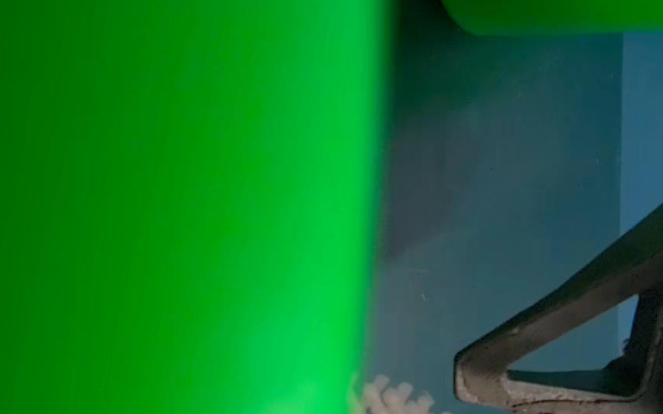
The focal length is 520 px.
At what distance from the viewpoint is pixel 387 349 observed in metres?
0.190

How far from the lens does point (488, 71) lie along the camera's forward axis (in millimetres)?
259

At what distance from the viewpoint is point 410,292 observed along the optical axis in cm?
20.3

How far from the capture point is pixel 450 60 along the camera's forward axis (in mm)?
230

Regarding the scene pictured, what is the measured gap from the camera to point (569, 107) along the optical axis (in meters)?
0.362

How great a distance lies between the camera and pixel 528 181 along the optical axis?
11.97 inches

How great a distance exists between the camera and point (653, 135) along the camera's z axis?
50.4cm

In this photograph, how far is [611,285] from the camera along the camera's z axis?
14.2 cm

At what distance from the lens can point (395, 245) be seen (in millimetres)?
195
